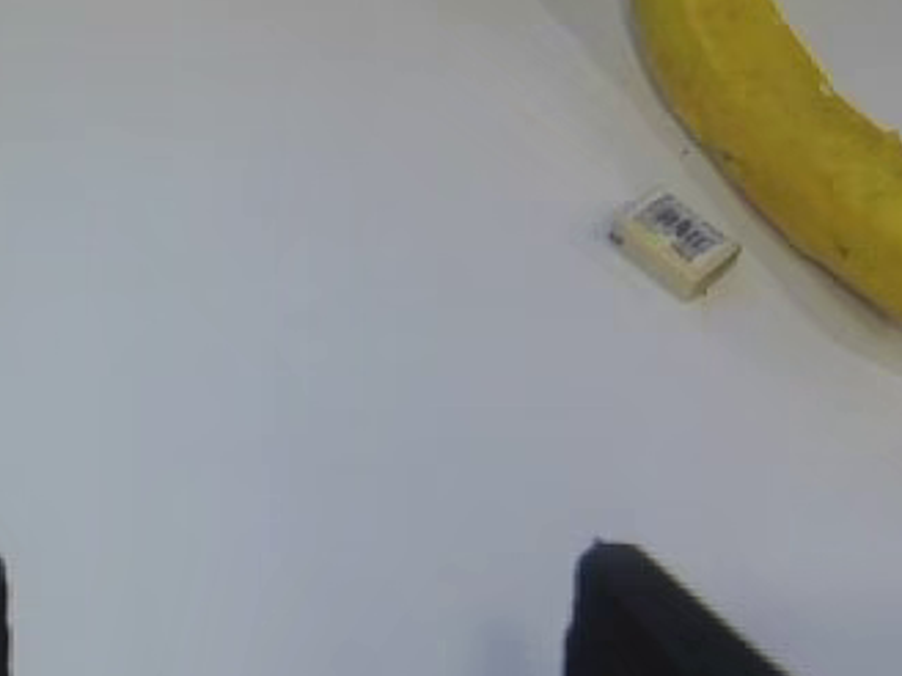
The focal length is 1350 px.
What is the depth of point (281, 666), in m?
0.34
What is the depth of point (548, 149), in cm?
44.5
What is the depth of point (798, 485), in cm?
37.3
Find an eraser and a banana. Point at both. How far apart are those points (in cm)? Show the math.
Eraser: at (661, 234), depth: about 40.6 cm
Banana: at (826, 174), depth: about 39.3 cm
Difference in the image plane: about 4.6 cm
Depth difference = 40.6 - 39.3 = 1.3 cm
Total distance = sqrt(difference in the image plane^2 + depth difference^2) = sqrt(4.6^2 + 1.3^2) = 4.8 cm
